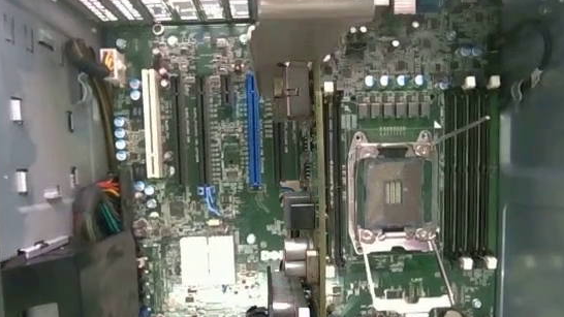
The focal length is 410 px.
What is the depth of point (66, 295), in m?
0.223
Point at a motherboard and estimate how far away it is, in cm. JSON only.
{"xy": [214, 159], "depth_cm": 33.8}
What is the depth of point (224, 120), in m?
0.336
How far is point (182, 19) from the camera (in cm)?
31.9
